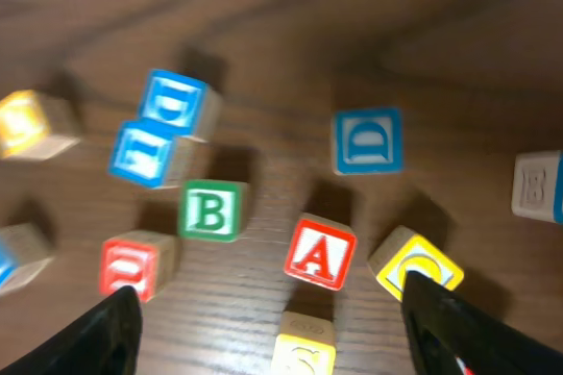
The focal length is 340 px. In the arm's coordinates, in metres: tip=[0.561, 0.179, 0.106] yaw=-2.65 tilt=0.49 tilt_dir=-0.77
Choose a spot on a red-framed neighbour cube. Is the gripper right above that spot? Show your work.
Red-framed neighbour cube: pixel (322, 246)
Where the gripper would land: (285, 261)
Error right in the picture ≈ 0.018 m
Error up in the picture ≈ 0.008 m
Picture right, in the arm's axes = (cos(yaw), sin(yaw)) = (cos(-2.65), sin(-2.65)) = (-0.882, -0.472)
Picture up, in the arm's axes = (-sin(yaw), cos(yaw)) = (0.472, -0.882)
Move = error right × picture right + error up × picture up = 0.018 × (-0.882, -0.472) + 0.008 × (0.472, -0.882) = (-0.012, -0.016) m
New position = tip + move = (0.561, 0.179) + (-0.012, -0.016) = (0.549, 0.163) m
Length of the move = √((-0.012)² + (-0.016)²) = 0.02000 m
Lined up (within 0.02 m)? 0.02000 ≥ 0.02, so no
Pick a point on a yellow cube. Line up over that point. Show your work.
Yellow cube: pixel (28, 123)
Where the gripper would land: (285, 261)
Error right in the picture ≈ -0.146 m
Error up in the picture ≈ 0.073 m
Picture right, in the arm's axes = (cos(yaw), sin(yaw)) = (cos(-2.65), sin(-2.65)) = (-0.882, -0.472)
Picture up, in the arm's axes = (-sin(yaw), cos(yaw)) = (0.472, -0.882)
Move = error right × picture right + error up × picture up = -0.146 × (-0.882, -0.472) + 0.073 × (0.472, -0.882) = (0.163, 0.005) m
New position = tip + move = (0.561, 0.179) + (0.163, 0.005) = (0.724, 0.184) m
Length of the move = √(0.163² + 0.005²) = 0.163 m
Lined up before the move (within 0.02 m)? 0.163 ≥ 0.02, so no
